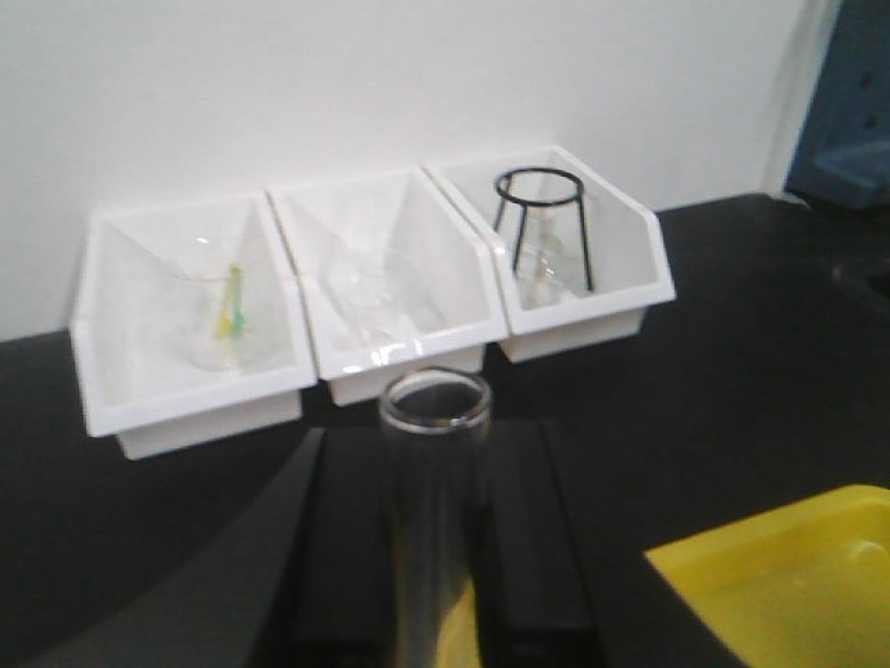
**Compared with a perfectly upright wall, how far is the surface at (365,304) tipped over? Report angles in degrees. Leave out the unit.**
87

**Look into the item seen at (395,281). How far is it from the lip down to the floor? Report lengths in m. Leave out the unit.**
0.107

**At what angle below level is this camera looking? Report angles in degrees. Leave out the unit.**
37

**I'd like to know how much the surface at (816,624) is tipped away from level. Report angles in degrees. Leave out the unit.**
0

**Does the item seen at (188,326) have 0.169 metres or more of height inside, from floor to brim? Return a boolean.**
false

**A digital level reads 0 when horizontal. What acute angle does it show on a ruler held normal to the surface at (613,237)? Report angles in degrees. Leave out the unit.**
8

